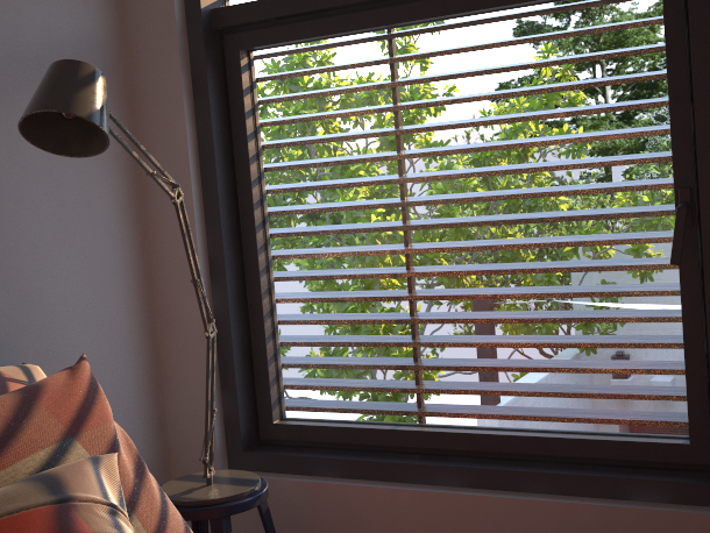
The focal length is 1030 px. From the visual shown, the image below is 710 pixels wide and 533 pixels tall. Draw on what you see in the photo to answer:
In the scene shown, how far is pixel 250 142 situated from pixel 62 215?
2.08 ft

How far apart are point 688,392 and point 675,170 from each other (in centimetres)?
57

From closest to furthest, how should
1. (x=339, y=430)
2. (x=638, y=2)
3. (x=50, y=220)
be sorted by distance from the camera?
(x=638, y=2) < (x=50, y=220) < (x=339, y=430)

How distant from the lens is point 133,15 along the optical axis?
125 inches

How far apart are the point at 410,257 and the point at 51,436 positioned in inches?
51.9

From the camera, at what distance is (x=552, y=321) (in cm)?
285

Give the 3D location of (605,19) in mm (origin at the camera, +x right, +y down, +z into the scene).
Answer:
(652, -644, 2694)

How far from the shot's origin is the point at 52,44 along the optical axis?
291 centimetres

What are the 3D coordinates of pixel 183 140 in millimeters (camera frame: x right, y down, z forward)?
(-528, -388, 3152)

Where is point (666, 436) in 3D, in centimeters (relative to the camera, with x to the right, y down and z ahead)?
(82, 45, 275)

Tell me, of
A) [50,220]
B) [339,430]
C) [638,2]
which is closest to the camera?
[638,2]

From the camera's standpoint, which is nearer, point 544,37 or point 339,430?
point 544,37

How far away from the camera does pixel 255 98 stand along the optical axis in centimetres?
322

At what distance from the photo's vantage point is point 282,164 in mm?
3201

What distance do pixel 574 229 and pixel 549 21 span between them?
0.56 meters

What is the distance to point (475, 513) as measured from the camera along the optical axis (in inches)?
112

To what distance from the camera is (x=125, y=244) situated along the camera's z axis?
3.16m

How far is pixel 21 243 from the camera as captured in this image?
2783 mm

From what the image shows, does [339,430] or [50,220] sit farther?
[339,430]

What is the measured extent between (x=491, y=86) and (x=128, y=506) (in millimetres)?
1528

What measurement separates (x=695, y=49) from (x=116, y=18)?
1708mm

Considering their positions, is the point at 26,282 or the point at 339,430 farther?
the point at 339,430

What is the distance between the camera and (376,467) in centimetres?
302
